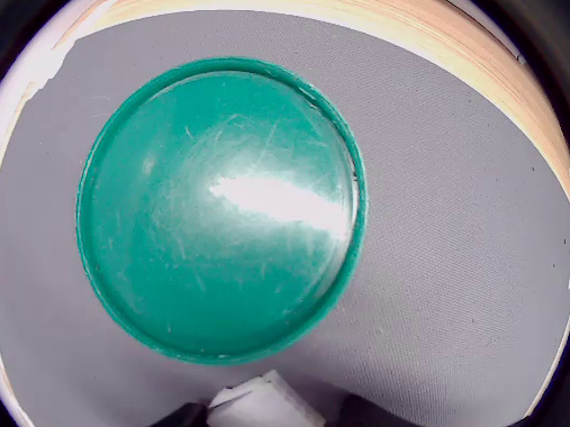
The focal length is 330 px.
The white terminal seen at (268, 415) lies at roughly 6.7 cm from the camera.
The z-distance from the camera to the surface at (276, 61) is 8.6 cm.
The camera depth at the green lid seen at (220, 208) is 7.8 cm.
The vector from the white terminal seen at (268, 415) to the green lid seen at (220, 208) has a length of 5.6 cm.
The photo places the surface at (65, 197) at a depth of 8.9 cm.
The estimated distance from the surface at (65, 197) to the surface at (401, 260) is 11.3 cm.
The surface at (99, 419) sits 7.8 cm from the camera.
